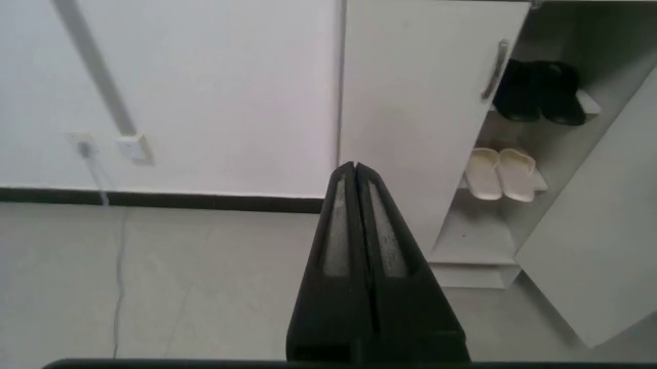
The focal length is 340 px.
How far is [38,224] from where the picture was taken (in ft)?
3.234

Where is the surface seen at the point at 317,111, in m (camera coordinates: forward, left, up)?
(0.785, 0.022, 0.185)

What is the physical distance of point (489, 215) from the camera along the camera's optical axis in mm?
876

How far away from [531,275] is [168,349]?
834mm

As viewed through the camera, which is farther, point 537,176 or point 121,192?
point 121,192

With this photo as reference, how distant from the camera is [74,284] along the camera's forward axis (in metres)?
0.867

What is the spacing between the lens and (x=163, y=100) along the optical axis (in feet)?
2.538

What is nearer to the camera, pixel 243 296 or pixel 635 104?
pixel 635 104

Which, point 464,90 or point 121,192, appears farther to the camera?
point 121,192

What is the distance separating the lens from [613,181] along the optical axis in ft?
1.742

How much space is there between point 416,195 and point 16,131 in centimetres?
99.9

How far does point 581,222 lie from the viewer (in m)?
0.599

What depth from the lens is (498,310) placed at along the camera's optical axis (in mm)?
842

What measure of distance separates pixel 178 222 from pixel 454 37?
88.4 cm

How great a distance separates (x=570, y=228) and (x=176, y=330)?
2.852 ft

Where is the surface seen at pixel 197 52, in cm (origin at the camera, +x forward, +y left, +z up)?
(69.1, 26.8, 28.6)

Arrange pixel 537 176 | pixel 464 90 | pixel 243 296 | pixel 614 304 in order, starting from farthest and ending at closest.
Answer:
pixel 243 296 → pixel 537 176 → pixel 614 304 → pixel 464 90

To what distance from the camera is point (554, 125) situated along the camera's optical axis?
668 millimetres

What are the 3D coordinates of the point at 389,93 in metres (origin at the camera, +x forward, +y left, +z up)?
(0.464, -0.087, 0.134)

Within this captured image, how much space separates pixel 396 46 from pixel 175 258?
801 mm

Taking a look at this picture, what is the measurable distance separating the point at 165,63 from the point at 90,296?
613 mm

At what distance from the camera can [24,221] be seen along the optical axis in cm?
99.4

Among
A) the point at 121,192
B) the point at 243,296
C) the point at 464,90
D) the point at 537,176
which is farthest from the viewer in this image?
the point at 121,192
